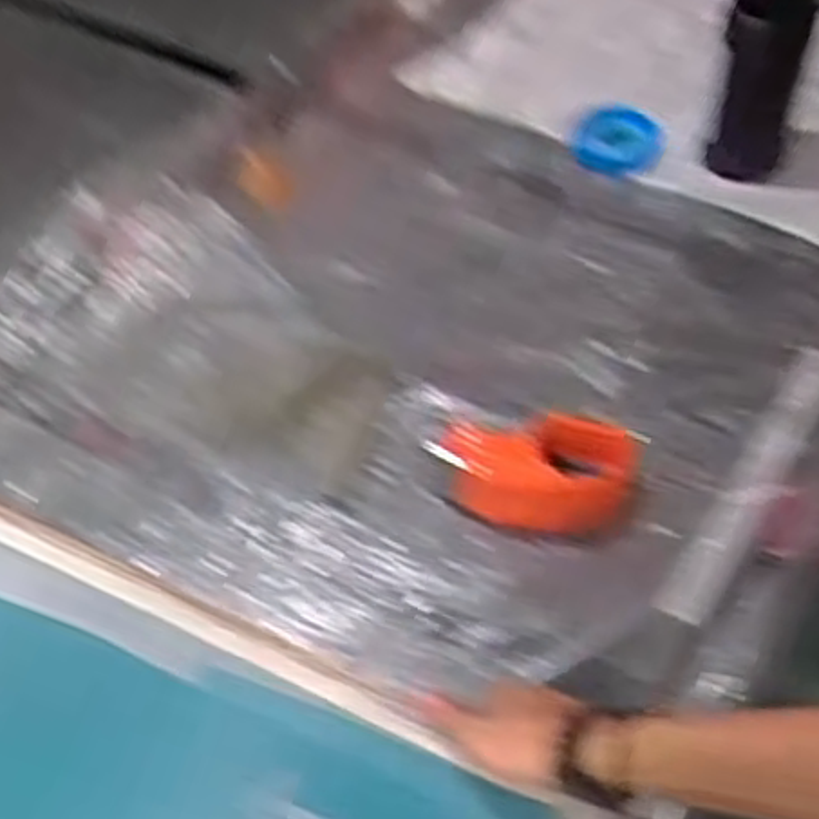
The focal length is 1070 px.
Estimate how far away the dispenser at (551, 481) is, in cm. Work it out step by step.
Opposite edges: (432, 451), (636, 485)
Physical span ≈ 17.0 cm
Span in pixels = √((636 − 432)² + (485 − 451)²) = 207 px
Distance from the camera = focal length × physical span / span in pixels = 1070 × 17.0 / 207 = 87.9 cm
